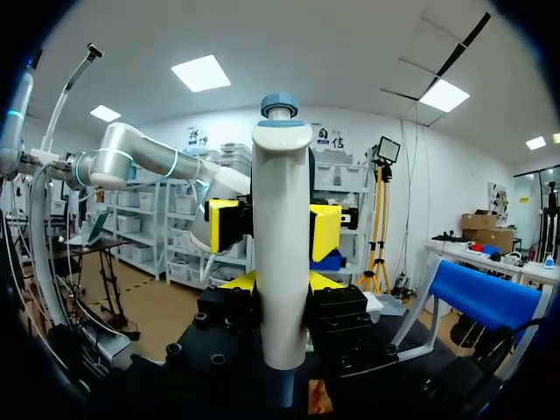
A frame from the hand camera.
The nearer to the camera, of the surface at (265, 95) and the surface at (249, 246), is the surface at (249, 246).
The distance between the lens and the walls at pixel (420, 175) is 219 centimetres.
In camera coordinates, the surface at (342, 135) has a depth of 233 centimetres.
In camera coordinates, the surface at (133, 202) has a depth of 221 centimetres.
The surface at (157, 276) lies at roughly 195 centimetres from the camera.
